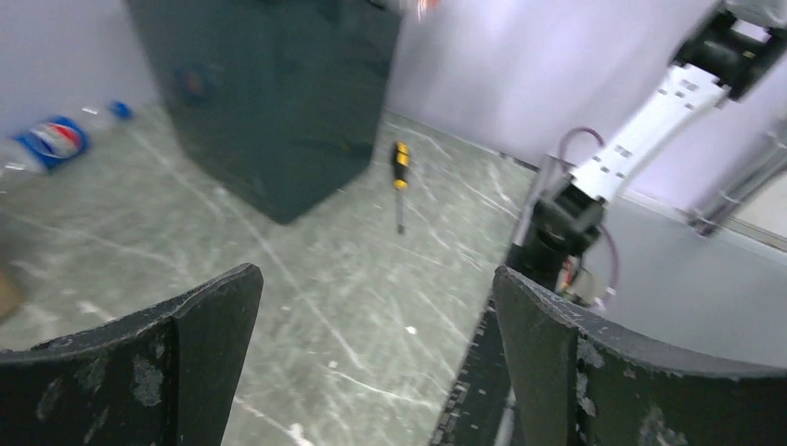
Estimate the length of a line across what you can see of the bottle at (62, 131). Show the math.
True size ≈ 6.5 cm
Opposite edges: (55, 116), (74, 157)
Size in the image = √((74 - 55)² + (157 - 116)²) = 45 px
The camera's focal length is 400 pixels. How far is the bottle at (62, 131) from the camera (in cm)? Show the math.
Depth = focal length · true size / size in the image = 400 · 6.5 / 45 = 57.8 cm
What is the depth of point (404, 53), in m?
0.800
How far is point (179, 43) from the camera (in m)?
0.446
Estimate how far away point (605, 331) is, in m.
0.085
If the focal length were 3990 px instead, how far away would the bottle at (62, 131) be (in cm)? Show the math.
Depth = focal length · true size / size in the image = 3990 · 6.5 / 45 = 576.3 cm
